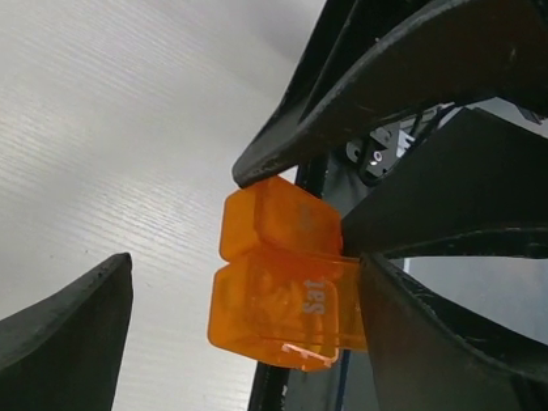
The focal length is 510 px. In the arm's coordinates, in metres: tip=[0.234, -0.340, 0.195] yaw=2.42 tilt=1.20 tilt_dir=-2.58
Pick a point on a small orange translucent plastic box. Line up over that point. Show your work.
Small orange translucent plastic box: at (287, 310)
Spot straight below the gripper: (232, 265)
Offset right in the image: about 0.016 m
Offset up in the image: about -0.014 m
Image right, in the arm's axes = (cos(yaw), sin(yaw)) = (cos(2.42), sin(2.42)) = (-0.751, 0.661)
Image up, in the arm's axes = (-sin(yaw), cos(yaw)) = (-0.661, -0.751)
Move = offset right * image right + offset up * image up = 0.016 * (-0.751, 0.661) + (-0.014) * (-0.661, -0.751) = (-0.003, 0.021) m
Goal = tip + move = (0.234, -0.340) + (-0.003, 0.021) = (0.231, -0.319) m
Length of the move = sqrt((-0.003)^2 + 0.021^2) = 0.021 m
Lined up before moving (within 0.02 m)? 0.021 >= 0.02, so no
